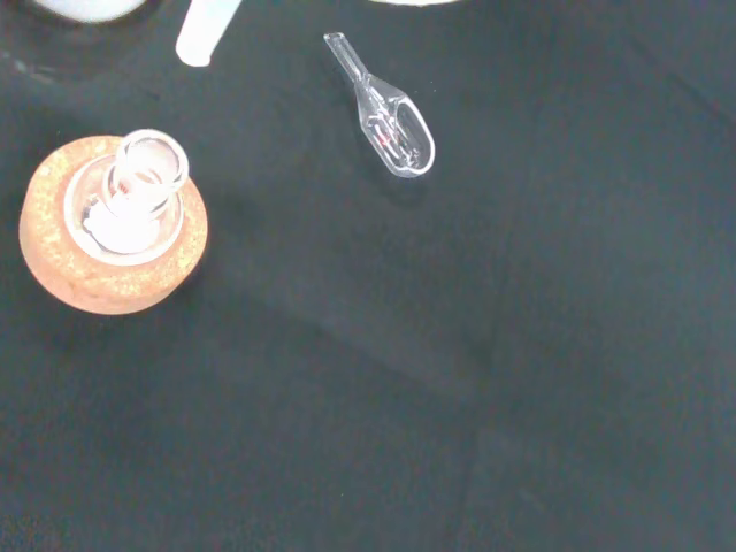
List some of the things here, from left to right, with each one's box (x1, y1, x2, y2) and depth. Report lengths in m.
clear glass flask: [63, 130, 189, 267], 0.298 m
clear plastic scoop: [324, 32, 435, 178], 0.452 m

